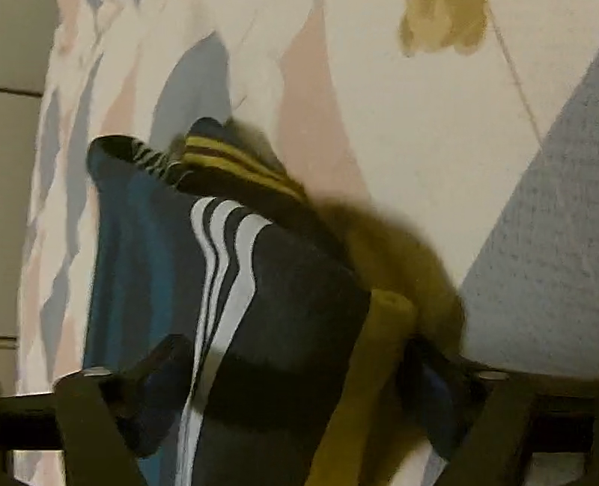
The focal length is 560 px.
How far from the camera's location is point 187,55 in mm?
296

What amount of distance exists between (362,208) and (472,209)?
0.131ft

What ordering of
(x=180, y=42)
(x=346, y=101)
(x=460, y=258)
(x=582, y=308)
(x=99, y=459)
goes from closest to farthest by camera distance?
1. (x=99, y=459)
2. (x=582, y=308)
3. (x=460, y=258)
4. (x=346, y=101)
5. (x=180, y=42)

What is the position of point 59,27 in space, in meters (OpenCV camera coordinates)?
(-0.377, -0.337, 0.776)

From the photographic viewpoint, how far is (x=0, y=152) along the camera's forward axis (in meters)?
1.718

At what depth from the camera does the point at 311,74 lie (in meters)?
0.178

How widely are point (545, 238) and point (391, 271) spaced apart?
0.047 meters

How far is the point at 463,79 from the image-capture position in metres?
0.113

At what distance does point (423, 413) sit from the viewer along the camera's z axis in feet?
0.360

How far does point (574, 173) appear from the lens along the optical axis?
0.290ft

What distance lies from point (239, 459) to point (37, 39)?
194.8 cm

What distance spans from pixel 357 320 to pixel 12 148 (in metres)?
1.928

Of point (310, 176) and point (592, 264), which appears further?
point (310, 176)

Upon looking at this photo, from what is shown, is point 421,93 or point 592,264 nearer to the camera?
point 592,264

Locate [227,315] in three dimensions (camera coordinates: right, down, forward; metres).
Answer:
(-0.017, 0.018, 0.134)

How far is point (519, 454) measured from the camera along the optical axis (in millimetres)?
70

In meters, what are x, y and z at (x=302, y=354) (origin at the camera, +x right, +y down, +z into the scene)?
(0.001, 0.025, 0.122)

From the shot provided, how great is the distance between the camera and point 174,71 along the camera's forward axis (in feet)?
1.026

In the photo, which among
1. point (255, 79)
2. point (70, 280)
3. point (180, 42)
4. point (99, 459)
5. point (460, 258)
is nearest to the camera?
point (99, 459)

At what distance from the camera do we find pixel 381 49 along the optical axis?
14.1 centimetres

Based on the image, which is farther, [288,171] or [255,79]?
[255,79]

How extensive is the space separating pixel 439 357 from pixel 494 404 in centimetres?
3.3

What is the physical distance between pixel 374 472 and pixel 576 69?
0.103 metres
